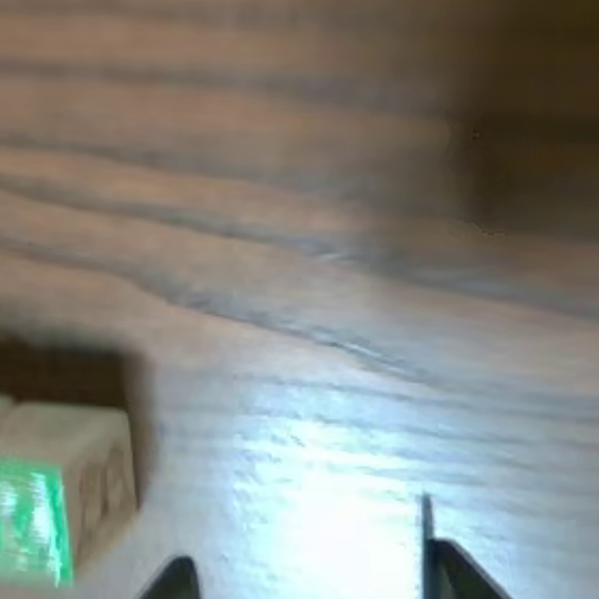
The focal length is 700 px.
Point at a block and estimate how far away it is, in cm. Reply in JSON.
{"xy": [37, 473], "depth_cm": 14.0}
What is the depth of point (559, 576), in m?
0.151
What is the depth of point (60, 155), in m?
0.151
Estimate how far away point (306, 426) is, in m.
0.155
